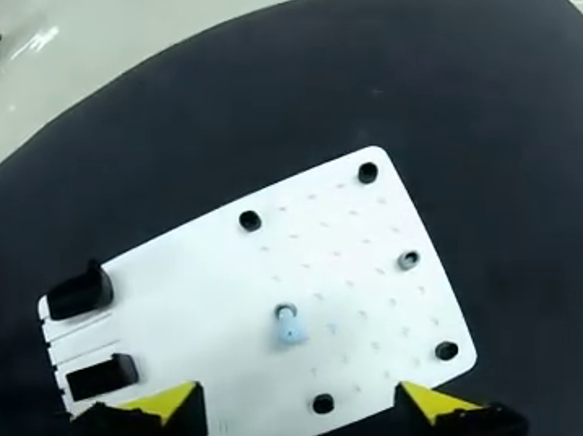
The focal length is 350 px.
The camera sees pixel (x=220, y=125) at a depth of 25.4 cm.
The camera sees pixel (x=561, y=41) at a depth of 25.4 cm.
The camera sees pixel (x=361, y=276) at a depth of 20.4 cm.
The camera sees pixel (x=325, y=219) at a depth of 21.8 cm.
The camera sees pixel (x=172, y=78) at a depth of 27.8 cm.
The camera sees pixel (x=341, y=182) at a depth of 22.4 cm.
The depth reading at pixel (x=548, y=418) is 15.8 cm.
